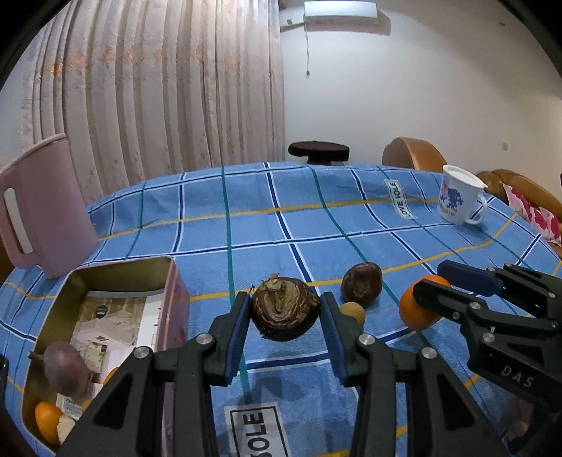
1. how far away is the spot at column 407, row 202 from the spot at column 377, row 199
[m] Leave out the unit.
0.07
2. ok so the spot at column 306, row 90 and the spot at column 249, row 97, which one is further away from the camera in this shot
spot at column 306, row 90
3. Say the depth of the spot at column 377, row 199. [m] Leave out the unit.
0.36
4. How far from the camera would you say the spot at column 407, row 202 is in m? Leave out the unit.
0.37
